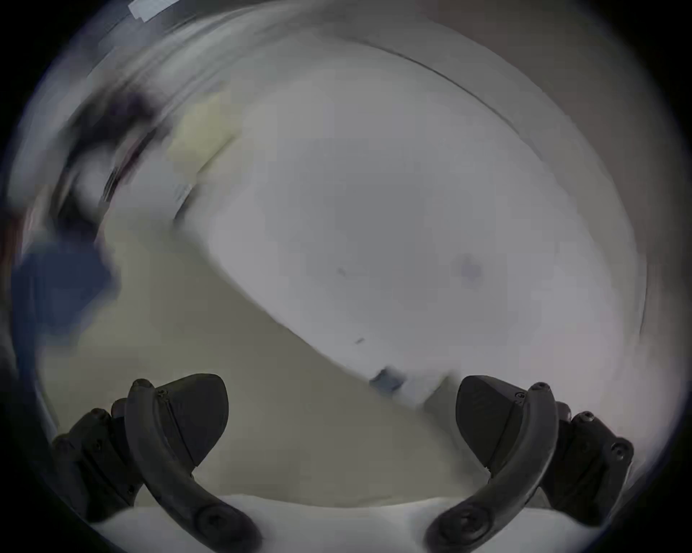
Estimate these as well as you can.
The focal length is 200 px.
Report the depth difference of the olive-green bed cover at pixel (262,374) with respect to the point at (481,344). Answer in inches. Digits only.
-20.7

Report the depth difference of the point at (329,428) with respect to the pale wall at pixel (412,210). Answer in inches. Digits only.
-26.7

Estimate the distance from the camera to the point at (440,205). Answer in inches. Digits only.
46.5

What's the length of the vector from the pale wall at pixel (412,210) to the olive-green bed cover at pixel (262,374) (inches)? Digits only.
46.4

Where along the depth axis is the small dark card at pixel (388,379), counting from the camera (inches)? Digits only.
45.3

